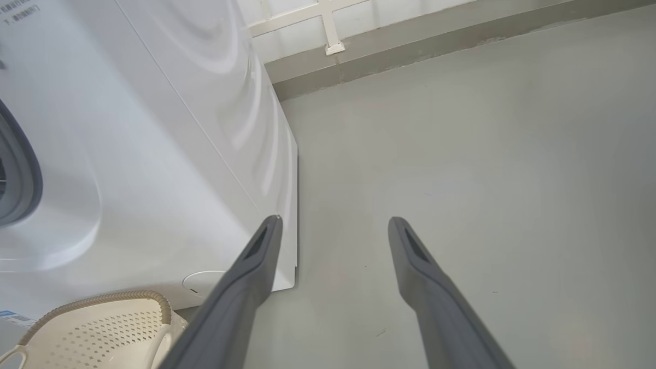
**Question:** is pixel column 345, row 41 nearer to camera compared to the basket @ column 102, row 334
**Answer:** No

